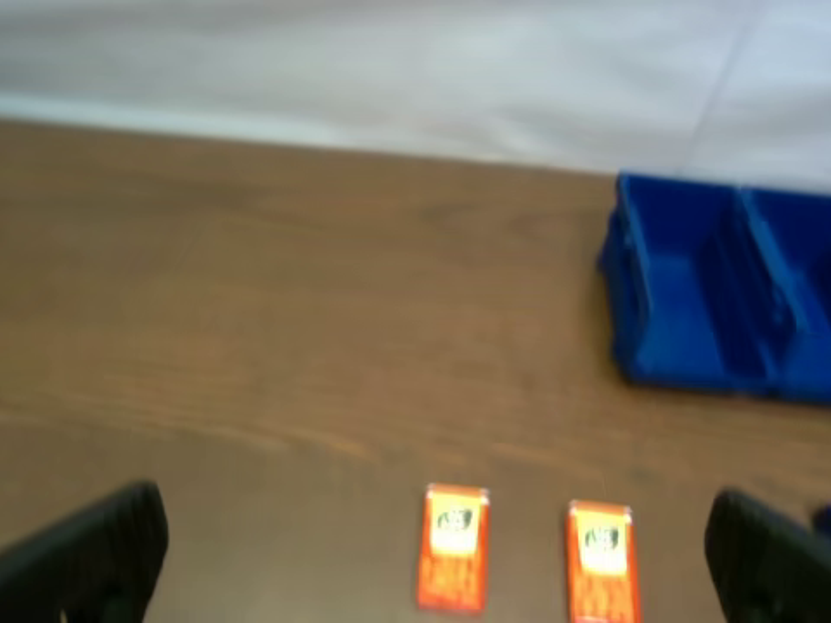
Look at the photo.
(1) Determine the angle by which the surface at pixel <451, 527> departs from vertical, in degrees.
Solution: 86 degrees
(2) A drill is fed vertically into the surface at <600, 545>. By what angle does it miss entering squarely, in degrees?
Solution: 2 degrees
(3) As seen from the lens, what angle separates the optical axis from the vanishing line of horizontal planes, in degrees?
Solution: 48 degrees
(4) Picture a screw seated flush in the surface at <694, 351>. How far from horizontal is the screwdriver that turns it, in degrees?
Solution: 88 degrees
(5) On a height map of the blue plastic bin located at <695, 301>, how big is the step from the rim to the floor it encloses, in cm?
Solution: 7.9 centimetres
